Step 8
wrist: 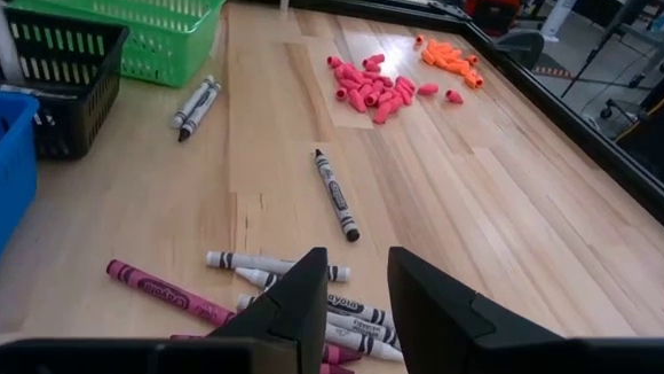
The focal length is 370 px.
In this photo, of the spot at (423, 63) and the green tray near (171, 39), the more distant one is the spot at (423, 63).
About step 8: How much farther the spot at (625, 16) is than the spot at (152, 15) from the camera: 108.9 inches.
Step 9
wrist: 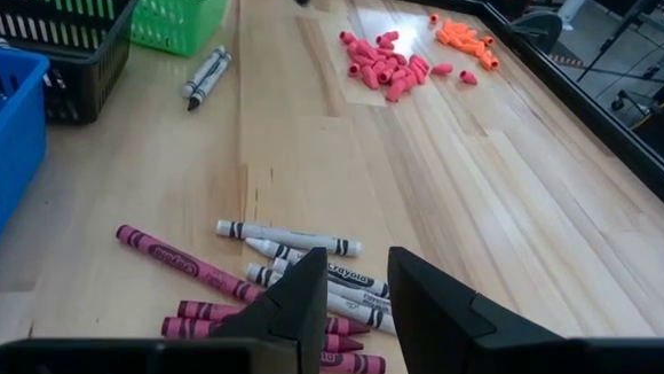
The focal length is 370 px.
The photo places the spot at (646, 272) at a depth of 10.7 inches.
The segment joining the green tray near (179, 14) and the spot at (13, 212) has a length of 7.4 inches.
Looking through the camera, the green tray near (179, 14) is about 11.5 inches away.
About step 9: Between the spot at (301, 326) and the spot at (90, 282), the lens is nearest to the spot at (301, 326).
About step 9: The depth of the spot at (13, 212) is 7.2 inches.
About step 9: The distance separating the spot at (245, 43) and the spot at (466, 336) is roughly 14.4 inches.
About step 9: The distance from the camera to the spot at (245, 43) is 14.4 inches.
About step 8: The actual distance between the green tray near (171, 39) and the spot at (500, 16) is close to 144.9 inches.
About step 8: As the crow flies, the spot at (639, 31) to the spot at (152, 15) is 160.0 inches.
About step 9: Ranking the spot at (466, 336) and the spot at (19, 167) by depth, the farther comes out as the spot at (19, 167).
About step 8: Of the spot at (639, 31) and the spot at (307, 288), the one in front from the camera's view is the spot at (307, 288).
